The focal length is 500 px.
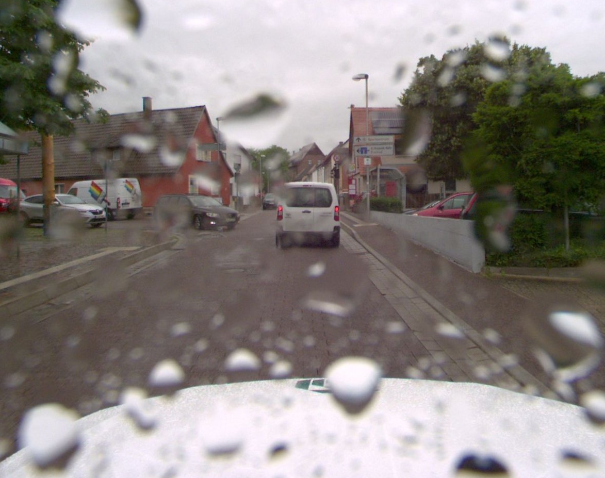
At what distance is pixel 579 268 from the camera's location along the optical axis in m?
8.10

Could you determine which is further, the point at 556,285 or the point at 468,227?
the point at 468,227

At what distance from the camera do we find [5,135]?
10.4 meters

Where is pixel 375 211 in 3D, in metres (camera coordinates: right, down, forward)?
(3.02, -1.14, 20.40)

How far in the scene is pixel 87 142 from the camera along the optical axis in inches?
1530

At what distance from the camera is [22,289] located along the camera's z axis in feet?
24.9

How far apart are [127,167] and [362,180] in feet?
55.7

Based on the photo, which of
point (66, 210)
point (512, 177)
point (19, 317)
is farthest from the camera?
point (66, 210)

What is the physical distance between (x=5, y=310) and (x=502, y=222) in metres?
7.53

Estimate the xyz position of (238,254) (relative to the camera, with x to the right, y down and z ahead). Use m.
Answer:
(-1.50, 0.33, 12.25)

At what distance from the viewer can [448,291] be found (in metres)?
7.23

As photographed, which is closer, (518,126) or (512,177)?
(518,126)

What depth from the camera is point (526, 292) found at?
690 cm

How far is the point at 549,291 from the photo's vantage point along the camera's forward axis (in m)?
6.93

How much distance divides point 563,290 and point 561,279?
2.95 ft

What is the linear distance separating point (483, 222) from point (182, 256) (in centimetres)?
717

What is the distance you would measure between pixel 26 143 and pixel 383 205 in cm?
1460

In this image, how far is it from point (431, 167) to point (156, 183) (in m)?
19.4

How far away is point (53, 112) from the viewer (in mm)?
11727

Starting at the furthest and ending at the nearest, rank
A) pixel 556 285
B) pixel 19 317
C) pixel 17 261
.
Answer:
pixel 17 261 > pixel 556 285 > pixel 19 317

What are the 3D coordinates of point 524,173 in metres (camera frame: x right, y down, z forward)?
(3.87, -1.13, 8.42)

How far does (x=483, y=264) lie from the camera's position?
874 cm

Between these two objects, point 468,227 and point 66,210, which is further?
point 66,210
